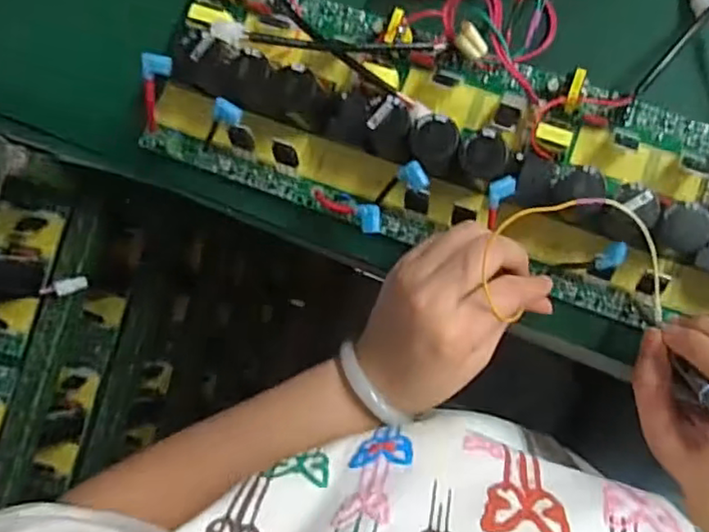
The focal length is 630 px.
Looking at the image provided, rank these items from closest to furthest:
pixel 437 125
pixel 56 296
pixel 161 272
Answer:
pixel 437 125, pixel 56 296, pixel 161 272

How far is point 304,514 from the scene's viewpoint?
0.294 m

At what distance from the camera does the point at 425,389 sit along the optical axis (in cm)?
35.4

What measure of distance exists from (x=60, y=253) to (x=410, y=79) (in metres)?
0.331

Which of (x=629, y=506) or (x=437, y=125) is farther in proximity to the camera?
(x=437, y=125)

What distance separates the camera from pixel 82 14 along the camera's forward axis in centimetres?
48.0

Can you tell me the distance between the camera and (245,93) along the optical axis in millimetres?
392

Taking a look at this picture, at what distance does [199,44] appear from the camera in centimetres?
39.1

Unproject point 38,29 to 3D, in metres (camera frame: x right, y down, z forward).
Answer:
(-0.217, -0.170, 0.479)

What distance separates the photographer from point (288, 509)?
29.6cm

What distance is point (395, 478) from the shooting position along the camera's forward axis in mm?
305

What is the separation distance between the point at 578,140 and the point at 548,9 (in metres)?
0.093

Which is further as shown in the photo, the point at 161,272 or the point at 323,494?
the point at 161,272

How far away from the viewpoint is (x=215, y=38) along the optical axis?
0.390 m

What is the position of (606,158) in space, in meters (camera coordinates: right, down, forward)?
(0.163, -0.069, 0.377)

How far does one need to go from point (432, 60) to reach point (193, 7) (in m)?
0.161

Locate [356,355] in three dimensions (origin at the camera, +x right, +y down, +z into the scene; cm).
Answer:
(0.5, 5.1, 38.3)

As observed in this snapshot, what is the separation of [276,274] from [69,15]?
1.740 feet

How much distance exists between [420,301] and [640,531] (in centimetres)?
15.3

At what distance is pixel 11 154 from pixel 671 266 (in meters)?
0.434

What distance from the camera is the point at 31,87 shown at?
0.480 m

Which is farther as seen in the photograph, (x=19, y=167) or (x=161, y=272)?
(x=161, y=272)

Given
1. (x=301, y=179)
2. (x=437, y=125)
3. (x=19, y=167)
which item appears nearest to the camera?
(x=437, y=125)
